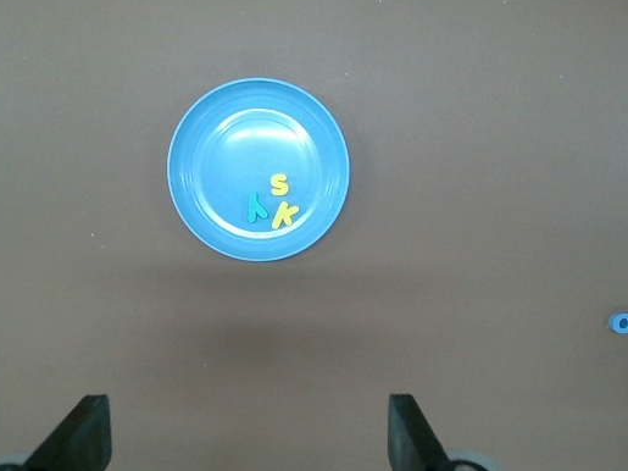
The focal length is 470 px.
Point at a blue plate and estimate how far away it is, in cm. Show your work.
Pixel: (216, 160)
Edges: (167, 170), (350, 170)
Span in the image = 350 - 167 = 183 px
True span ~ 19.9 cm
Distance = focal length * true span / span in the image = 470 * 19.9 / 183 = 51.1 cm
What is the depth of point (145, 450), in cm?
58.0
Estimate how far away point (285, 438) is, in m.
0.574
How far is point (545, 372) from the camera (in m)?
0.558
